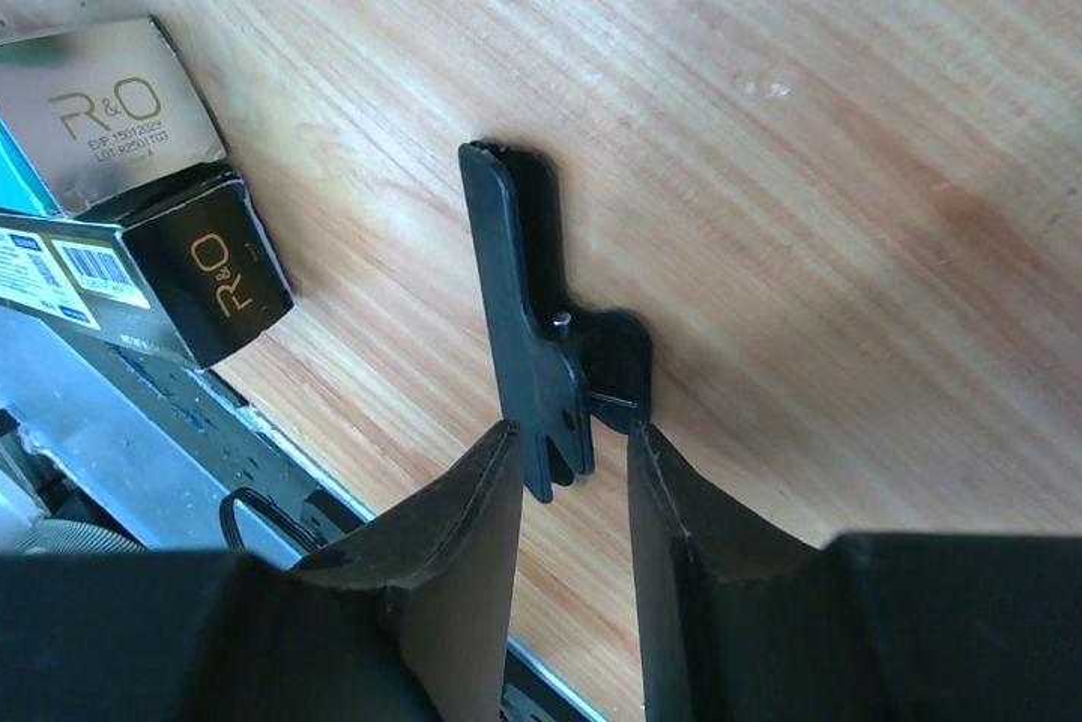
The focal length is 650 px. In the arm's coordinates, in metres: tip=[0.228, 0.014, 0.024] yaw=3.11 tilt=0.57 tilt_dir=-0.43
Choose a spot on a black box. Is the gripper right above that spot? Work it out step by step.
Black box: at (152, 274)
Spot straight below the gripper: (580, 422)
Error right in the image ≈ -0.123 m
Error up in the image ≈ 0.017 m
Image right, in the arm's axes = (cos(yaw), sin(yaw)) = (cos(3.11), sin(3.11)) = (-1.000, 0.032)
Image up, in the arm's axes = (-sin(yaw), cos(yaw)) = (-0.032, -1.000)
Move = error right × image right + error up × image up = -0.123 × (-1.000, 0.032) + 0.017 × (-0.032, -1.000) = (0.122, -0.021) m
Goal = tip + move = (0.228, 0.014) + (0.122, -0.021) = (0.350, -0.007) m
Length of the move = √(0.122² + (-0.021)²) = 0.124 m
Lined up (within 0.02 m)? 0.124 ≥ 0.02, so no
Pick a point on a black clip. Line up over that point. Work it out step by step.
Black clip: at (568, 352)
Spot straight below the gripper: (580, 422)
Error right in the image ≈ -0.003 m
Error up in the image ≈ 0.019 m
Image right, in the arm's axes = (cos(yaw), sin(yaw)) = (cos(3.11), sin(3.11)) = (-1.000, 0.032)
Image up, in the arm's axes = (-sin(yaw), cos(yaw)) = (-0.032, -1.000)
Move = error right × image right + error up × image up = -0.003 × (-1.000, 0.032) + 0.019 × (-0.032, -1.000) = (0.002, -0.019) m
Goal = tip + move = (0.228, 0.014) + (0.002, -0.019) = (0.230, -0.005) m
Length of the move = √(0.002² + (-0.019)²) = 0.019 m
Lined up already (within 0.02 m)? 0.019 < 0.02, so yes
